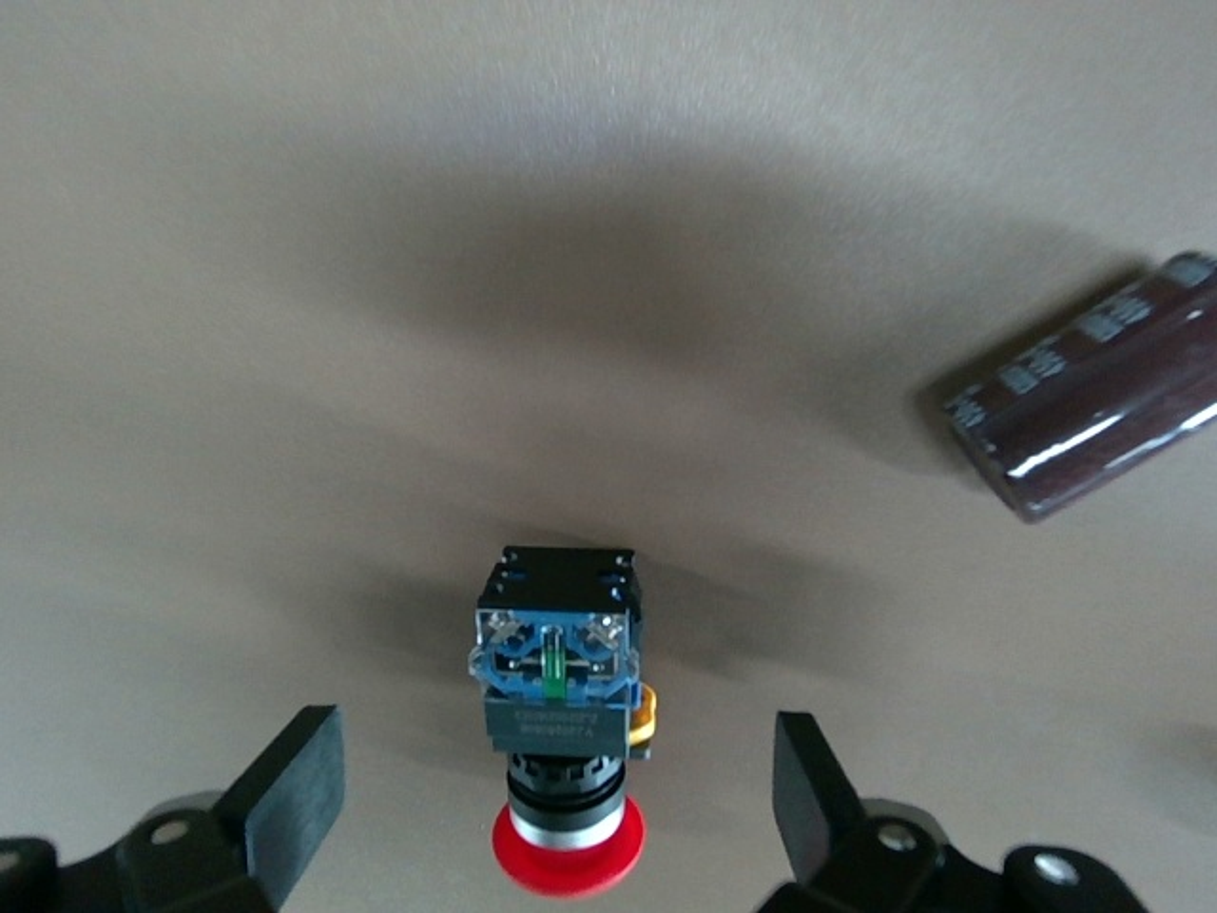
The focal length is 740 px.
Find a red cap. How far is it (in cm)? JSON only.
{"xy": [552, 874], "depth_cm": 17.7}
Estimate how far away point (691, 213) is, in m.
0.148
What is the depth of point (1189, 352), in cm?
13.0
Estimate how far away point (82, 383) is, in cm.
16.9
